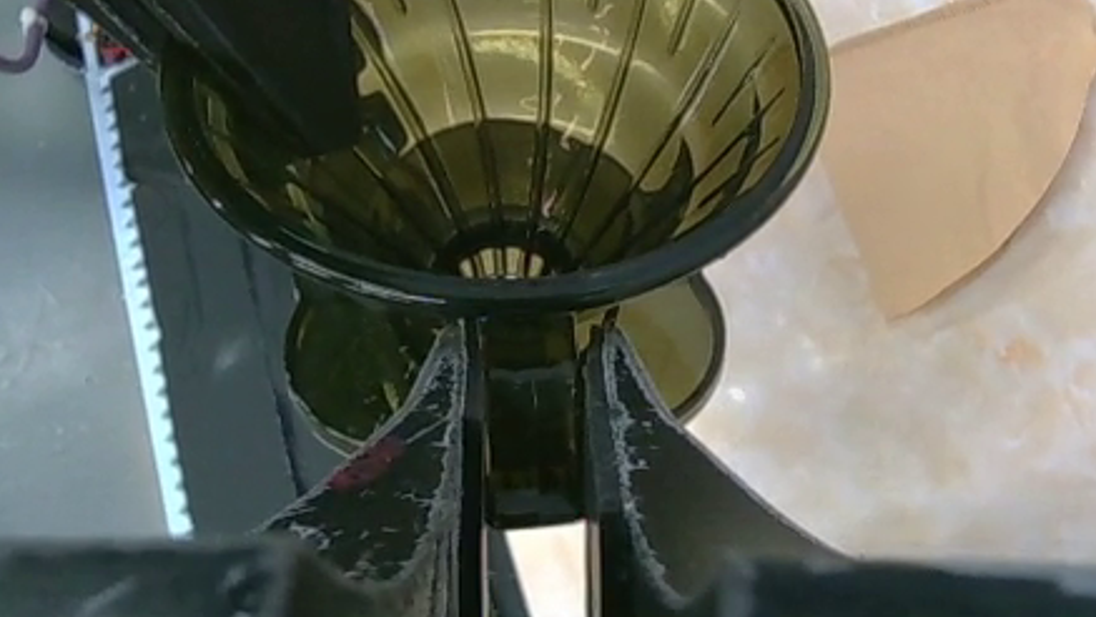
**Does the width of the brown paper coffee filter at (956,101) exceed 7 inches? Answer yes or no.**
no

